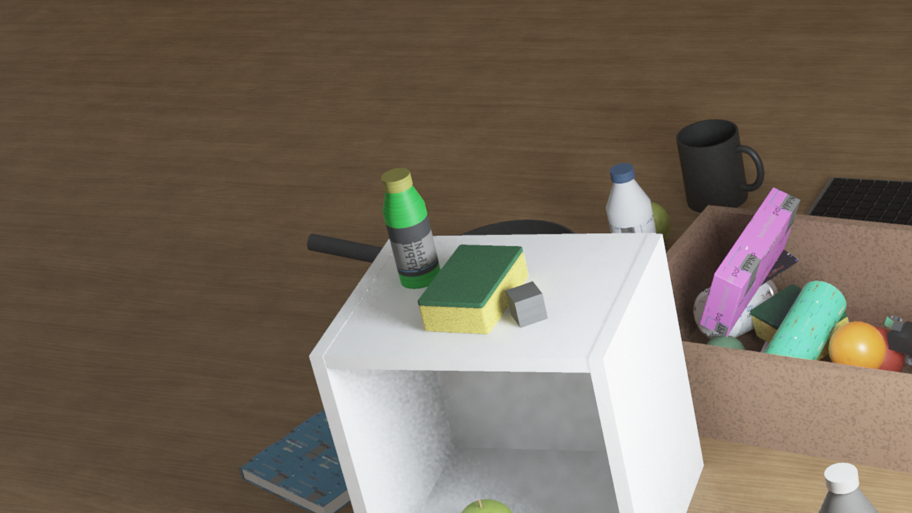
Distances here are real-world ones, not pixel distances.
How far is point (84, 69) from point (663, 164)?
1.280 meters

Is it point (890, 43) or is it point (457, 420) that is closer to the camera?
point (457, 420)

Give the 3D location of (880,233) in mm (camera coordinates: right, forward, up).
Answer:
(496, 2312, 27)

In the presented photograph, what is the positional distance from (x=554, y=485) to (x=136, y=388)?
0.667m

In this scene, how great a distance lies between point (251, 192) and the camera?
302.6 cm

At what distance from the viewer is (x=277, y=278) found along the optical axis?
9.073ft

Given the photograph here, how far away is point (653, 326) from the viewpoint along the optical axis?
2.012 meters

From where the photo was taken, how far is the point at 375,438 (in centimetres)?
208.3

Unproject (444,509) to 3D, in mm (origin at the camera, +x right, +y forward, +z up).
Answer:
(-13, 2186, -279)

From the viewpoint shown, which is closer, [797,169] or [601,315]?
[601,315]

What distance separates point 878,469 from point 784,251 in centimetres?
35.1

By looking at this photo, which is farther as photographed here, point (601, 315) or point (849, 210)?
point (849, 210)

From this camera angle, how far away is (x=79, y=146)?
130.64 inches

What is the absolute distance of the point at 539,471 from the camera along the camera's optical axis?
87.03 inches

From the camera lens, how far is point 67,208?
3114 millimetres

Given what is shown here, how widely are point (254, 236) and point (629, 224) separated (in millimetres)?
664

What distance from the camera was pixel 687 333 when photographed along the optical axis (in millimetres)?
2405

